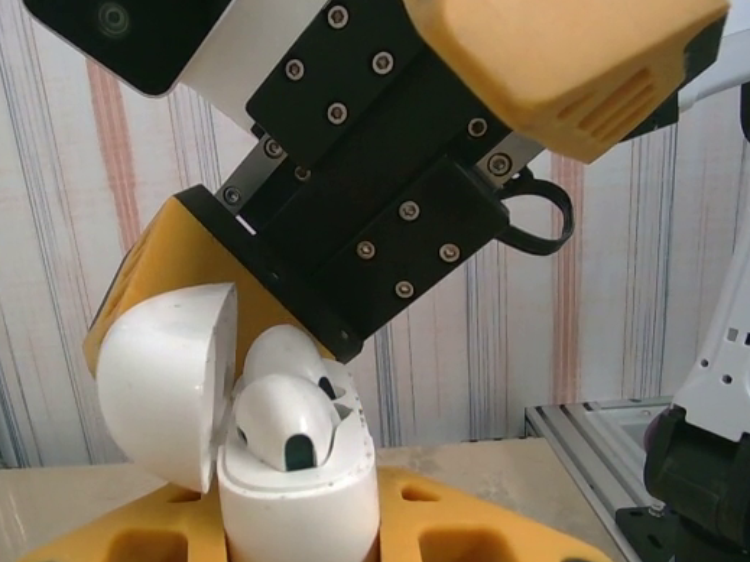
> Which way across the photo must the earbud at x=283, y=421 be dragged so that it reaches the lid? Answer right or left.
Left
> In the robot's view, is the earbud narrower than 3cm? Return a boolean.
True
